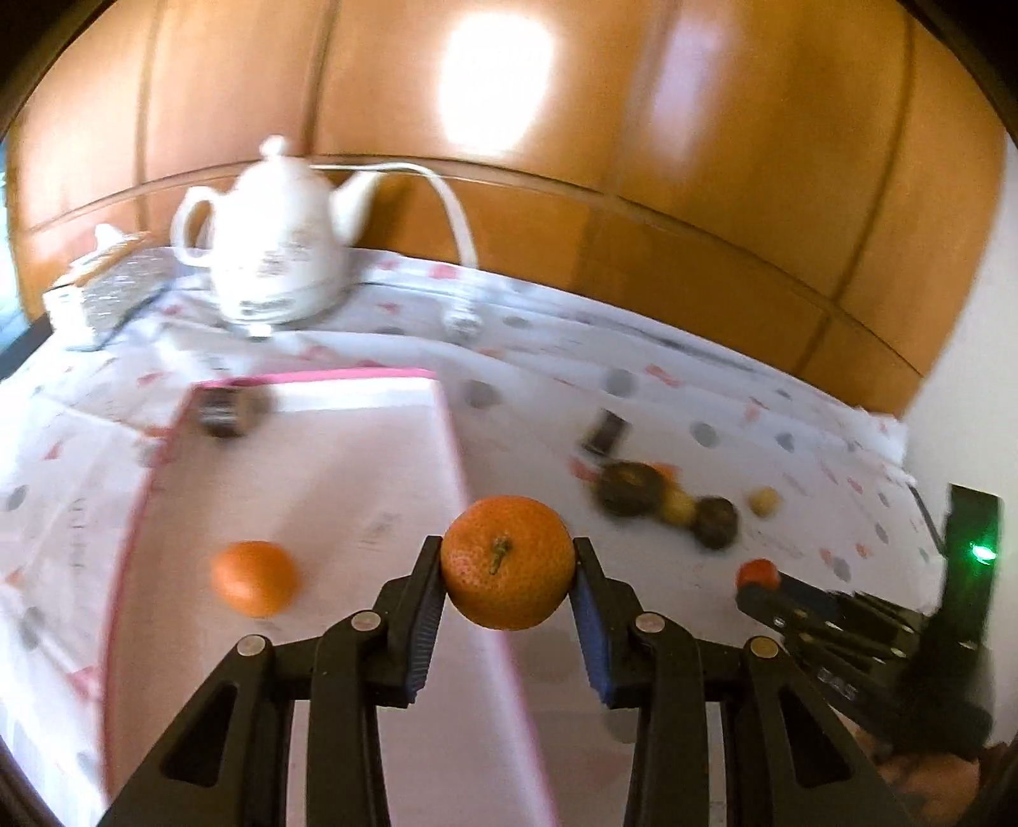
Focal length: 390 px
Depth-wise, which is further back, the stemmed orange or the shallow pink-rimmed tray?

shallow pink-rimmed tray

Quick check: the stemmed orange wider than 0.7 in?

yes

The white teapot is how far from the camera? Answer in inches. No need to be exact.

11

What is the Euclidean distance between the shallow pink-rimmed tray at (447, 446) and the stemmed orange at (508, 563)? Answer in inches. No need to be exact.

6

